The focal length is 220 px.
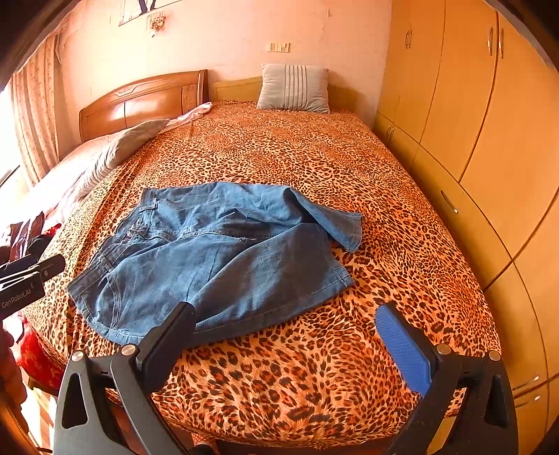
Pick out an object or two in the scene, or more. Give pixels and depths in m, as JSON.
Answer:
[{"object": "pants", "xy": [217, 259], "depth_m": 0.323}, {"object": "bedspread", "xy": [314, 364], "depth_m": 0.247}]

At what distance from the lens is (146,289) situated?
300 millimetres

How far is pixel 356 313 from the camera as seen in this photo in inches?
11.98

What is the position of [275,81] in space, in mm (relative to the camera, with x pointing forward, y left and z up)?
(1185, 65, 1077)

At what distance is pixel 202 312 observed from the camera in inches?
10.69

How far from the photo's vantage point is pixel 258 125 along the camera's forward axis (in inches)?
36.82

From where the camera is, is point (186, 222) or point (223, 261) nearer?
point (223, 261)

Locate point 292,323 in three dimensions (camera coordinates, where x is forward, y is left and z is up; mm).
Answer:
(289, -11, -120)

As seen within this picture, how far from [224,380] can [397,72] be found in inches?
68.52

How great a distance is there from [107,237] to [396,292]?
2.076ft

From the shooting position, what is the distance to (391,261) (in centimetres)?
38.4

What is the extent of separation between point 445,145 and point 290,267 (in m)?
0.913

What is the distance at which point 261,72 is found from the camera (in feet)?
4.196

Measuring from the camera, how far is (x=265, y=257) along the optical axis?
1.094ft

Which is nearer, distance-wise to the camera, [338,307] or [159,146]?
[338,307]

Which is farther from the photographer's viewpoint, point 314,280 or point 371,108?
point 371,108

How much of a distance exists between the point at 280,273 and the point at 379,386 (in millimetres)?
223

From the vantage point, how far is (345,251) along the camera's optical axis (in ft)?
1.317
